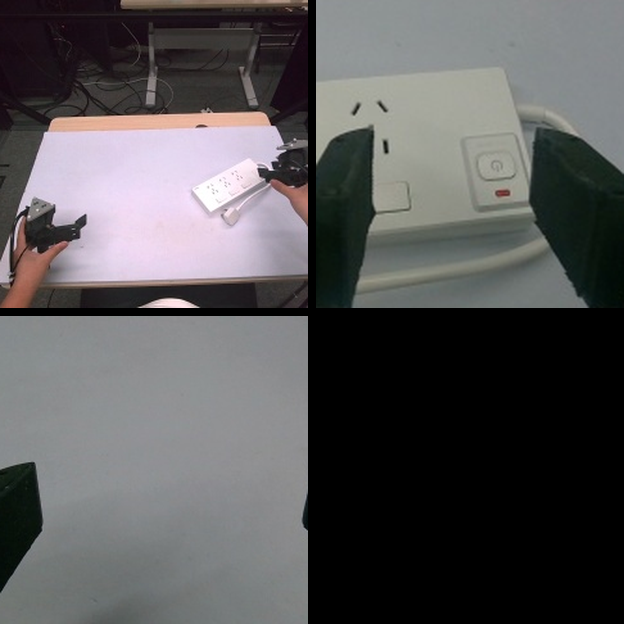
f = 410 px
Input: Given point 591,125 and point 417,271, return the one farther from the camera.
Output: I think point 591,125.
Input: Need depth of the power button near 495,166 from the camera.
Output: It's roughly 20.0 centimetres from the lens.
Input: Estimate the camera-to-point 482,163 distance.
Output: Close to 20.0 centimetres.
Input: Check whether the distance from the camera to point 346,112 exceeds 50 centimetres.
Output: no
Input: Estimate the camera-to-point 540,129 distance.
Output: Around 10.7 centimetres.
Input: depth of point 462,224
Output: Maybe 18.9 centimetres.
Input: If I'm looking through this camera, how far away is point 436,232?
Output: I'd say 19.3 centimetres.
